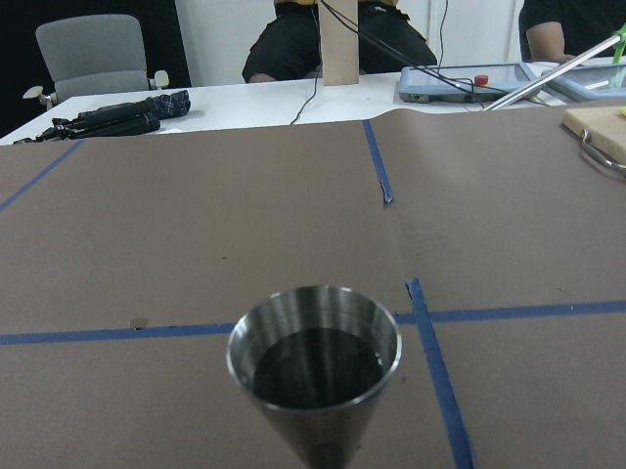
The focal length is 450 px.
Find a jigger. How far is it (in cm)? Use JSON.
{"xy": [314, 352], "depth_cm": 14.9}
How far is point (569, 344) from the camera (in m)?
0.27
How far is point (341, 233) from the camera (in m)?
0.39
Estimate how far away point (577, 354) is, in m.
0.26
